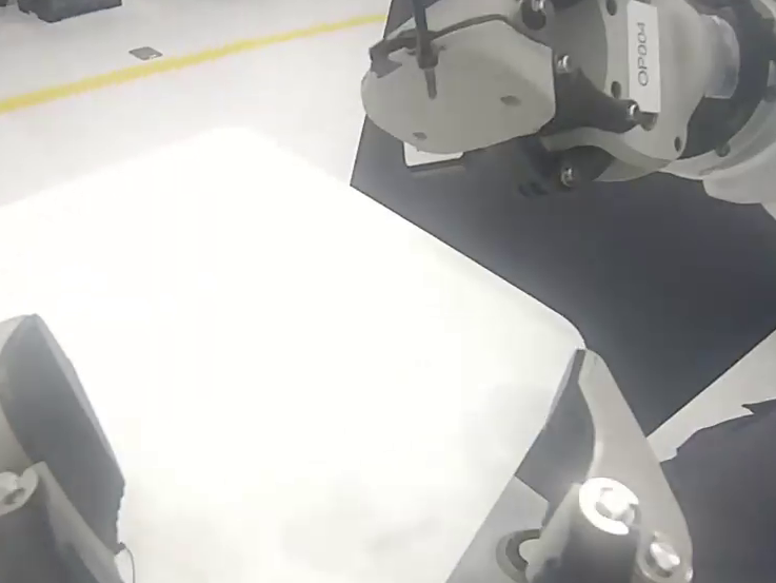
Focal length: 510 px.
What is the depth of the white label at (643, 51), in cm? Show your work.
True size: about 3.9 cm
Opposite edges: (642, 2), (645, 111)
Apparent size = sqrt((645 - 642)^2 + (111 - 2)^2) = 109 px
Distance from the camera = focal length * true size / apparent size = 510 * 3.9 / 109 = 18.2 cm
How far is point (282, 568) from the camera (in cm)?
35.9
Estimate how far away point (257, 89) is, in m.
2.378
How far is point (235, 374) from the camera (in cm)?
46.4
